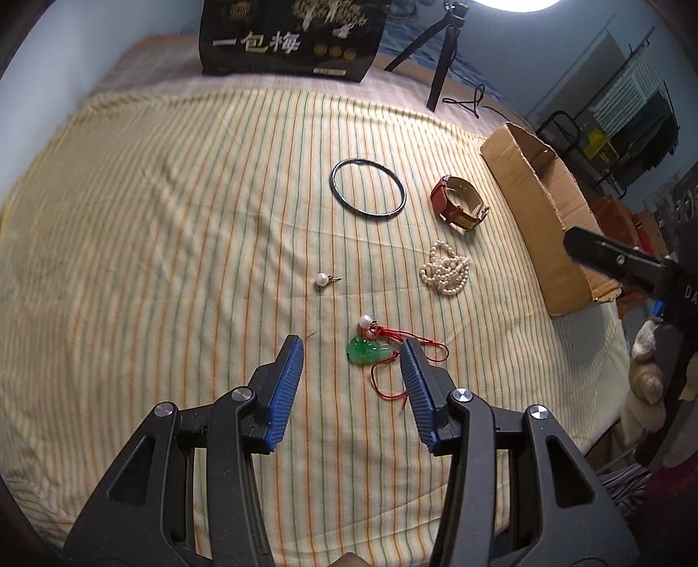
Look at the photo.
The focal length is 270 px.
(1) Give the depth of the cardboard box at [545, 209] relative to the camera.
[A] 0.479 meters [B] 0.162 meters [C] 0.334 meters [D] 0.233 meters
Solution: D
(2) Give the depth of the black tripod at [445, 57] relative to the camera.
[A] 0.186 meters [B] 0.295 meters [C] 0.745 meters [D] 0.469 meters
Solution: B
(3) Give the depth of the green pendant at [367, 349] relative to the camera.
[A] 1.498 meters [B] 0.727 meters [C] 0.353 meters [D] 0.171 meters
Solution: D
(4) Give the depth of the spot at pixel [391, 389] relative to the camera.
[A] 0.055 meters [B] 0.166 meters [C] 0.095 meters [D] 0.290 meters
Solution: B
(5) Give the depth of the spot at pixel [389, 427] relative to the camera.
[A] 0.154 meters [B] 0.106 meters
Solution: A
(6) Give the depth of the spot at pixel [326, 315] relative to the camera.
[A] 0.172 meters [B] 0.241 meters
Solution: A
